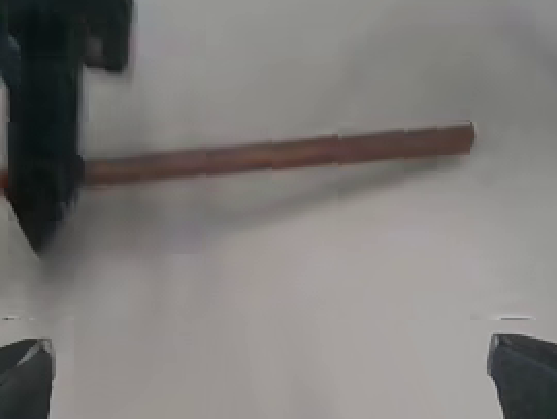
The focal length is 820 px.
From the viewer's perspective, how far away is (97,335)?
12.24 inches

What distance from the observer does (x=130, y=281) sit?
32.8cm

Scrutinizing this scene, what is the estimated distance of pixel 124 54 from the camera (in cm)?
32.0

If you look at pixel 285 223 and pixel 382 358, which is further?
pixel 285 223

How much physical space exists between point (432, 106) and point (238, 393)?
16.9 cm

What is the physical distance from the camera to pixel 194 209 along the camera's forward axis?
1.158 ft

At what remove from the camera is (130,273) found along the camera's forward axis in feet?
1.090

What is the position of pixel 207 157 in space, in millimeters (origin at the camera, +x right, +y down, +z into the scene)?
(-29, -21, 336)

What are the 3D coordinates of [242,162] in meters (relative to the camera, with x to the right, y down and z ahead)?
(-0.015, -0.019, 0.337)

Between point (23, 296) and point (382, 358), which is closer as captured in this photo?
point (382, 358)

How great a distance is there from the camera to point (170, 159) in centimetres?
33.3

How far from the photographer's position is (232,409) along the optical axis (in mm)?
275

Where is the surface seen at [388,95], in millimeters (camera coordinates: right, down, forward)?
(50, -52, 390)

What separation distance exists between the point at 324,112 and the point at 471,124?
0.235 feet

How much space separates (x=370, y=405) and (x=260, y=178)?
0.128 m

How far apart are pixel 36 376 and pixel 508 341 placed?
0.188ft

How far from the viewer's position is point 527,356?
0.308 feet

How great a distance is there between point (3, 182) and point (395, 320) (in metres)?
0.155

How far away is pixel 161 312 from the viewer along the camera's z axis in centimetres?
31.3

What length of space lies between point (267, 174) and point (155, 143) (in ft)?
0.215

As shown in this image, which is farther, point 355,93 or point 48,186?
point 355,93
